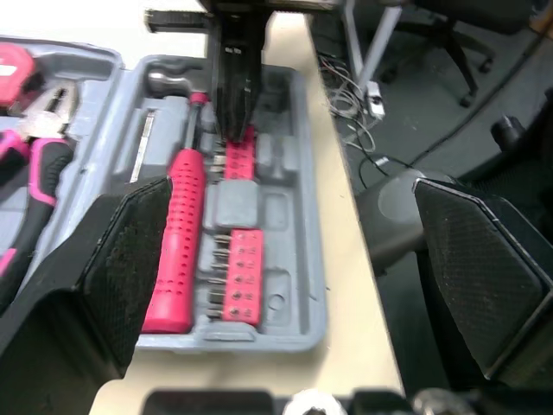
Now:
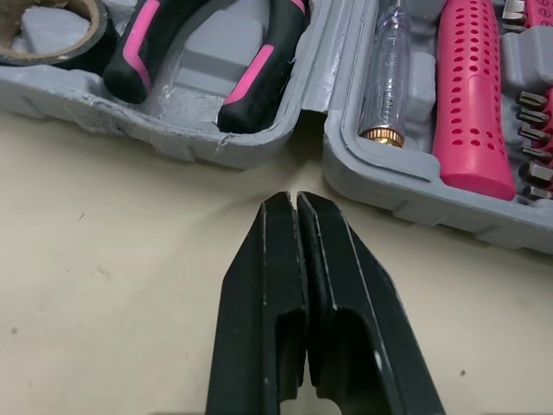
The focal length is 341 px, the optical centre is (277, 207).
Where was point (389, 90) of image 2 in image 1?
hidden
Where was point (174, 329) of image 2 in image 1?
out of view
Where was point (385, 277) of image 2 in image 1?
on the gripper
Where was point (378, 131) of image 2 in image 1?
hidden
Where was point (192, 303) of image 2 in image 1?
out of view
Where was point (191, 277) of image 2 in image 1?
out of view
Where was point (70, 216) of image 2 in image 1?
out of view
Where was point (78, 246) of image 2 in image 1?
out of view
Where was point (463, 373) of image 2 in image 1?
out of view
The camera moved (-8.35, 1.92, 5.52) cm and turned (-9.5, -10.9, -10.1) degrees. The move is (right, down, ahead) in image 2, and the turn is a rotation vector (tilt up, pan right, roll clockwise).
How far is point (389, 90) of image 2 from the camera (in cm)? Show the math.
Match in image 1: hidden, so can't triangulate
Estimated depth ≈ 11.5 cm
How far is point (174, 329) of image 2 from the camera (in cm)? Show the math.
Match in image 1: out of view, so can't triangulate
Estimated depth ≈ 9.6 cm
